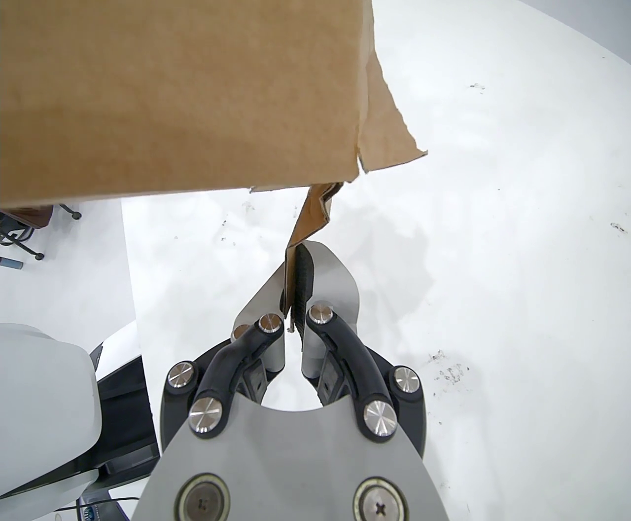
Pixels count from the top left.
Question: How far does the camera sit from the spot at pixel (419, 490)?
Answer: Around 4.7 cm

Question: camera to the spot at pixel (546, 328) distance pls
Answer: Around 15.2 cm

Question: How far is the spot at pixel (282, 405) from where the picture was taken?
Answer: Around 20.7 cm

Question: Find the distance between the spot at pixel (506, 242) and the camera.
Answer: Around 17.7 cm

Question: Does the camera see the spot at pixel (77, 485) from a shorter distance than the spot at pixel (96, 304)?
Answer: Yes

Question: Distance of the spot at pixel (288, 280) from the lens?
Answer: Around 10.6 cm

